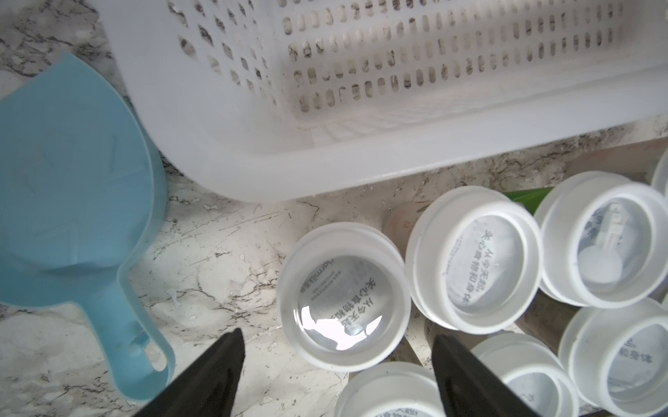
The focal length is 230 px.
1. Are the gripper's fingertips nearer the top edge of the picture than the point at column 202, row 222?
No.
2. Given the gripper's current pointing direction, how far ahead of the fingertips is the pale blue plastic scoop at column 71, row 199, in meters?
About 0.087 meters along the axis.
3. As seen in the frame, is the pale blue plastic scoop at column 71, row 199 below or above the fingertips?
In the frame, the pale blue plastic scoop at column 71, row 199 is above the fingertips.
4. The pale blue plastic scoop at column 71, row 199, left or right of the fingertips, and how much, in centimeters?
About 18.5 centimeters to the left.
